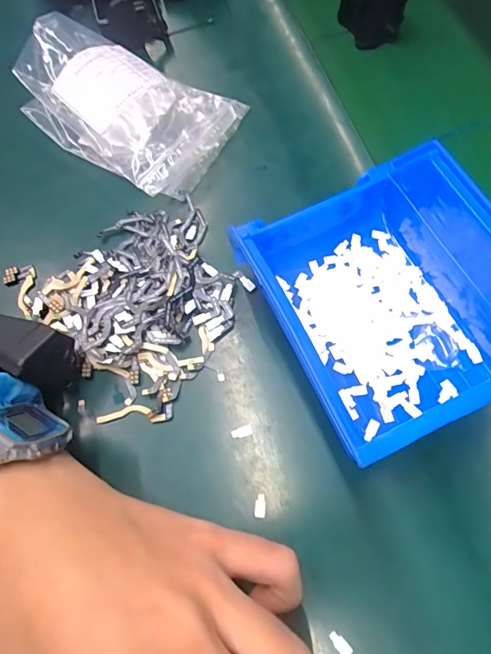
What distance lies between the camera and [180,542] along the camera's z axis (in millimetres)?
185

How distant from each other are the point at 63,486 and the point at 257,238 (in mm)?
153

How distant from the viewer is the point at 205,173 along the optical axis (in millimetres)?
317

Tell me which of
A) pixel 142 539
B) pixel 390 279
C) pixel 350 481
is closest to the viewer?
pixel 142 539

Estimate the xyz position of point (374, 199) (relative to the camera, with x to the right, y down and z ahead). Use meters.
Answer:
(0.075, -0.074, 0.261)

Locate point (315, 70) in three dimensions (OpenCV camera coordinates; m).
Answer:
(0.054, -0.199, 0.342)

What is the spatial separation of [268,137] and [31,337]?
21.3 cm

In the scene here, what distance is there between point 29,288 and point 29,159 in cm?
10.8

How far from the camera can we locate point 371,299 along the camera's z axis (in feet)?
0.847

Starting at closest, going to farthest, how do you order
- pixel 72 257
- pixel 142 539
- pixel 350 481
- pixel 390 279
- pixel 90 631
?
pixel 90 631 < pixel 142 539 < pixel 350 481 < pixel 390 279 < pixel 72 257

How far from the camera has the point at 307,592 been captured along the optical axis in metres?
0.210

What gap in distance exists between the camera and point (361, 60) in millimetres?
376

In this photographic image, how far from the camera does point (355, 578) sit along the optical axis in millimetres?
211

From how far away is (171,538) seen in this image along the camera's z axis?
0.186 meters

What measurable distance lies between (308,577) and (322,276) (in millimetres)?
157

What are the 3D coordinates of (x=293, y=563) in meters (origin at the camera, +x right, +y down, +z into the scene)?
(0.020, 0.099, 0.193)

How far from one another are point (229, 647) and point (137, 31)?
436 mm

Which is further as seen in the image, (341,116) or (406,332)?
(341,116)

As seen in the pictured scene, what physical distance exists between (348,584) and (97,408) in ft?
0.507

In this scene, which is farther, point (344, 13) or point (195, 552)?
point (344, 13)

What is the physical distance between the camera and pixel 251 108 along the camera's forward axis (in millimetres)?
338

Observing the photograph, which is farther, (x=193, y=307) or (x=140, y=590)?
(x=193, y=307)

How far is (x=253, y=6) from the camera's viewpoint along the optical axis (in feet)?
1.271
